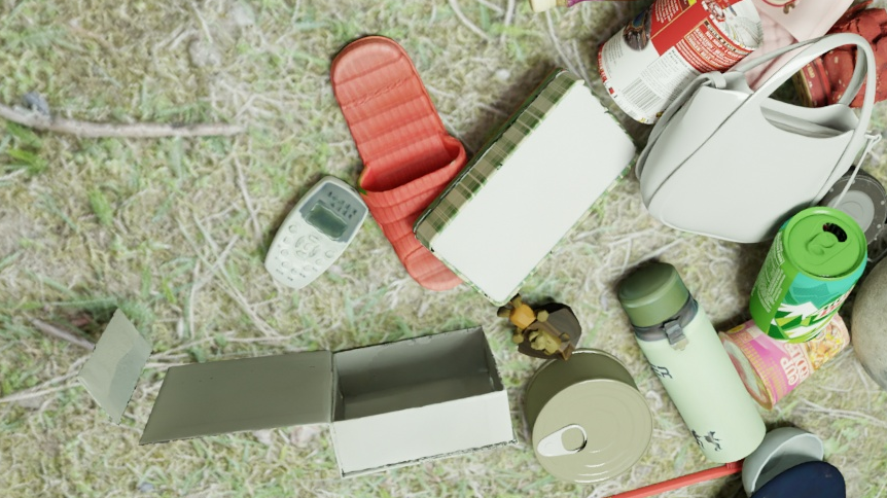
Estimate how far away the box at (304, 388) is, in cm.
88.5
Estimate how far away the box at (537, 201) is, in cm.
86.1
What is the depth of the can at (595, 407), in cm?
99.9
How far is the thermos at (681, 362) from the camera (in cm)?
98.7
